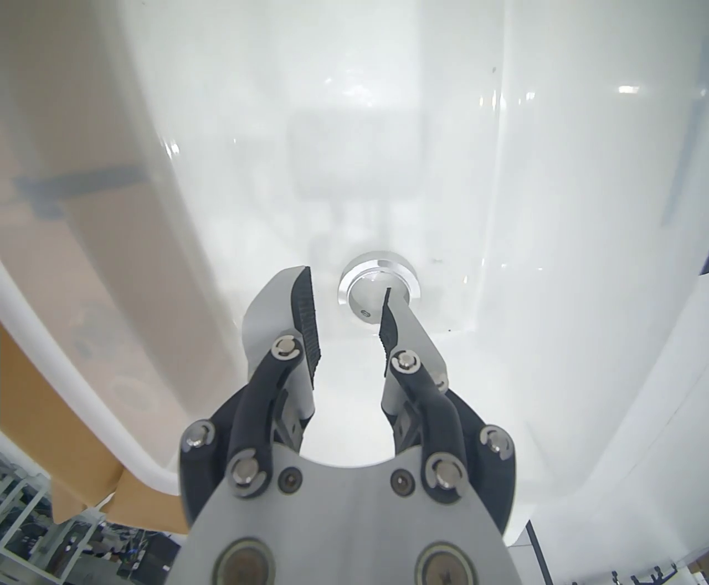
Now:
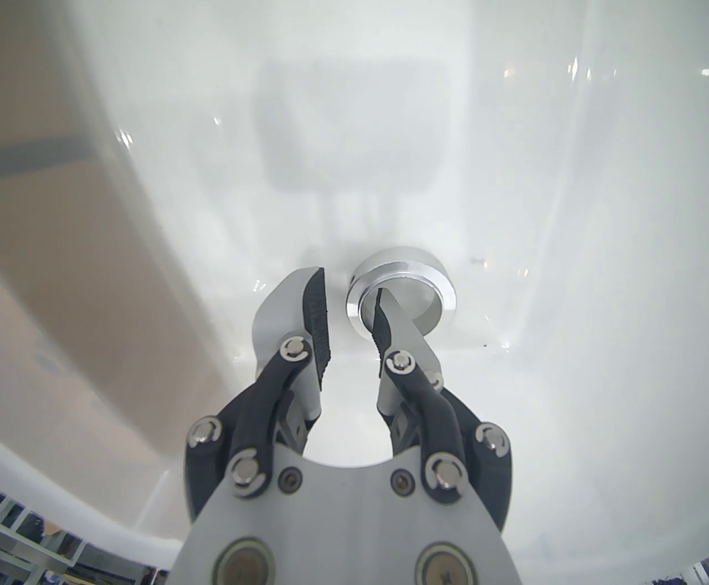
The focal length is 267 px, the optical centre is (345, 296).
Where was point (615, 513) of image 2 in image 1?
[541, 446]
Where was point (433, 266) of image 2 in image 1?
[403, 264]
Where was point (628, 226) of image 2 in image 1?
[550, 233]
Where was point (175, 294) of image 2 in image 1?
[201, 286]
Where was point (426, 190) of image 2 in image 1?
[395, 208]
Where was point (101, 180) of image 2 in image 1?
[152, 195]
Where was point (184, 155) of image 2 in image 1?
[217, 179]
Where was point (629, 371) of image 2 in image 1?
[546, 338]
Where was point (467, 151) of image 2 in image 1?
[423, 180]
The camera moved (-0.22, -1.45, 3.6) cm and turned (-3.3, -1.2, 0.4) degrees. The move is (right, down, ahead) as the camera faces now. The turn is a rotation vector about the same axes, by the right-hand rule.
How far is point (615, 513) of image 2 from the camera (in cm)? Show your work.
Match in image 1: (541, 446)
Lens distortion: too large to triangulate
Depth by eye: about 7.8 cm
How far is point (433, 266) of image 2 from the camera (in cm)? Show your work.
Match in image 1: (403, 264)
Lens distortion: small
With the camera's turn undone = (403, 264) rotated by (3.3, 1.2, -0.4) degrees = (409, 248)
Shift in x = 409 - 433 = -24 px
Pixels from centre = 409 - 345 = 64 px
Depth = (focal length * move right - pixels from centre * move ahead) / shift = (267 * (-0.22) - 64 * 3.6) / (-24) = (-58.74 - 230.4) / (-24) = -289.14 / (-24) = 12.0 cm
